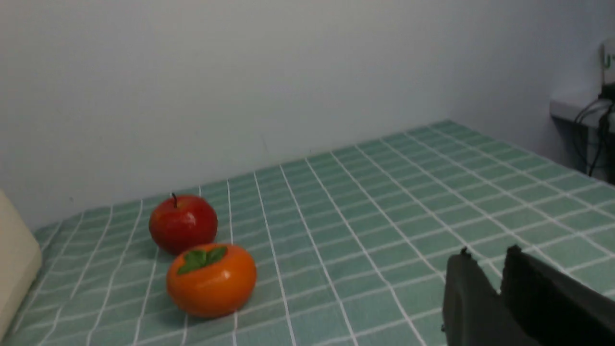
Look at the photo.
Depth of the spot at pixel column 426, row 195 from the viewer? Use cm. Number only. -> 55.1
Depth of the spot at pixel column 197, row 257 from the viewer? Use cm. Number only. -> 42.3
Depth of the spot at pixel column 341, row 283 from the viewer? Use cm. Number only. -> 42.6
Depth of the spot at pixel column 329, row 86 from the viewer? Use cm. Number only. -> 75.3
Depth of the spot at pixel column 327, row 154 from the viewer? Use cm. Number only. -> 77.9
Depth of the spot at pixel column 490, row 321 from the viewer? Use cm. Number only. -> 8.5
